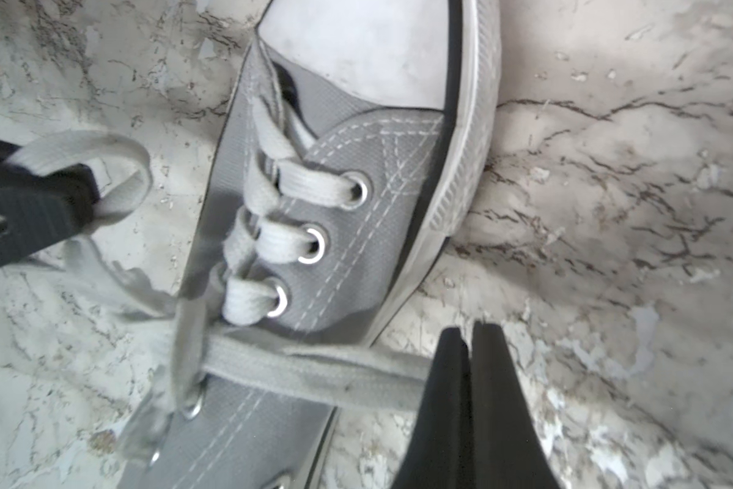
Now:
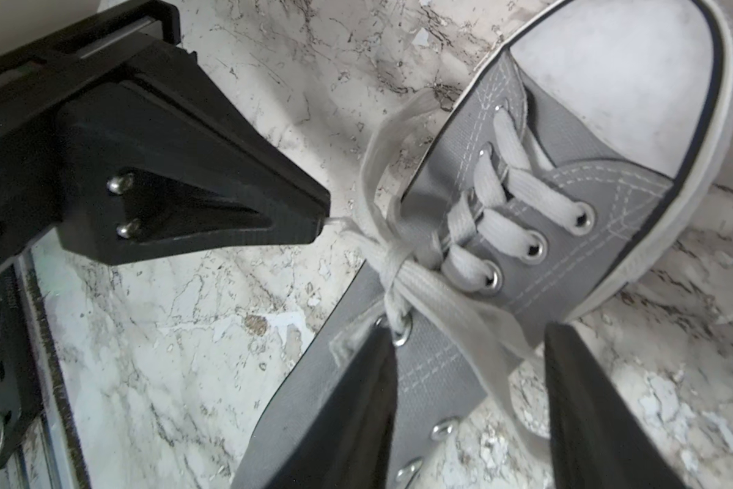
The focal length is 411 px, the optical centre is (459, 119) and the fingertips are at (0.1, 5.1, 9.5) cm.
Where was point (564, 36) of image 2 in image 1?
out of view
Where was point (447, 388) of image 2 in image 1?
[255, 445]
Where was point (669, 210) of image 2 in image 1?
[452, 145]
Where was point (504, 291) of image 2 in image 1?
[292, 305]
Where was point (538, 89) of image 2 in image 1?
[284, 60]
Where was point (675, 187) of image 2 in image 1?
[449, 118]
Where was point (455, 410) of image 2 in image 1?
[276, 467]
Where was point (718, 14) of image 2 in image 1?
out of view
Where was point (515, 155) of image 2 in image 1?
[276, 145]
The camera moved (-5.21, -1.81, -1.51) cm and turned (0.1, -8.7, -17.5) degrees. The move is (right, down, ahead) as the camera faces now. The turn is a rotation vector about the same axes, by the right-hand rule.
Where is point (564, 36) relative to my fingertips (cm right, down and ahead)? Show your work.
Match in image 1: out of view, so can't triangulate
Estimated depth ≈ 14.1 cm
Right of the camera = (x − centre x) × depth ÷ focal length = (564 − 459) × 14.1 ÷ 411 = 3.6 cm
Down from the camera = (y − centre y) × depth ÷ focal length = (36 − 119) × 14.1 ÷ 411 = -2.8 cm
From the fingertips = (right, down, depth) − fingertips = (3.6, -2.8, 14.1) − (0.1, 5.1, 9.5) = (3.5, -7.9, 4.6) cm
Between the fingers? no
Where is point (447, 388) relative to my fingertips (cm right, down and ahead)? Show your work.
Match in image 1: (255, 445)
Lens distortion: small
Corrected for the turn = (255, 445) rotated by (-0.1, 8.7, 17.5) degrees = (247, 360)
Shift in x = 247 − 447 = -200 px
Pixels from centre = 247 − 459 = -212 px
Depth = (focal length × move right − pixels from centre × move ahead) ÷ shift = (411 × (-5.21) − (-212) × (-1.51)) ÷ (-200) = (-2141.31 − 320.12) ÷ (-200) = -2461.43 ÷ (-200) = 12.3 cm
Right of the camera ≈ -0.4 cm
Down from the camera ≈ 7.5 cm
From the fingertips = (right, down, depth) − fingertips = (-0.4, 7.5, 12.3) − (0.1, 5.1, 9.5) = (-0.5, 2.4, 2.8) cm
Between the fingers? no
